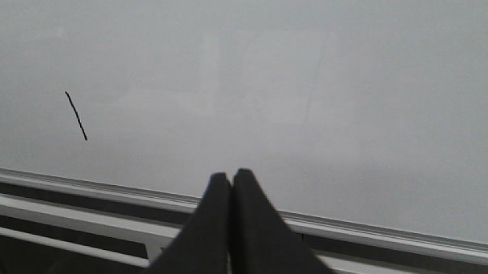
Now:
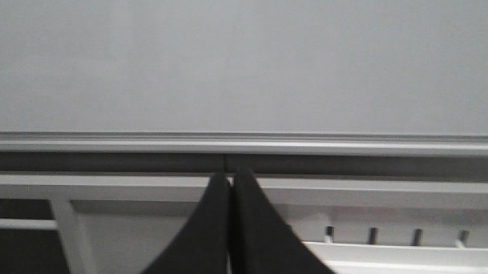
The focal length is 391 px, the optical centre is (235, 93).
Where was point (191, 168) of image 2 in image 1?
hidden
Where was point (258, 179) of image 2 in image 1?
[326, 258]
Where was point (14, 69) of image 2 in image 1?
[129, 140]
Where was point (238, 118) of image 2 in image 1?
[310, 203]
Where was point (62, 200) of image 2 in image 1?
[156, 246]
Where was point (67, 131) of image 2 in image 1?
[165, 192]
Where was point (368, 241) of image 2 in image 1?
out of view
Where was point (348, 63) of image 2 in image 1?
[419, 170]
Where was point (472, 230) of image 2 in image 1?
out of view
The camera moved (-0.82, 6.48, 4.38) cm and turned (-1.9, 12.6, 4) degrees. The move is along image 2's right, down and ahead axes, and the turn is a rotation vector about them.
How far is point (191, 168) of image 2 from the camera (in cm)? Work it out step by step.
Same point in image 1: hidden, so can't triangulate
Depth by eye ≈ 36.3 cm
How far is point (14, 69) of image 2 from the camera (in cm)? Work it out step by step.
Same point in image 1: (129, 140)
Lens distortion: small
Corrected for the turn = (129, 140) rotated by (1.9, -12.6, -4) degrees = (33, 142)
Shift in y = 142 - 69 = 73 px
Pixels from centre = 142 - 93 = 49 px
Depth = (focal length * move down - pixels from centre * move ahead) / shift = (391 * 6.48 - 49 * 4.38) / 73 = (2533.68 - 214.62) / 73 = 2319.06 / 73 = 31.8 cm
